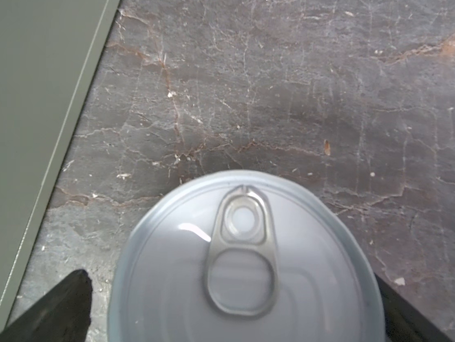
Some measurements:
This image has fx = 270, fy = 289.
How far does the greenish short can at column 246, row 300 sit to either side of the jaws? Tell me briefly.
Just about 8 millimeters right.
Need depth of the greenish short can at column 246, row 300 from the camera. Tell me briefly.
Maybe 76 millimeters.
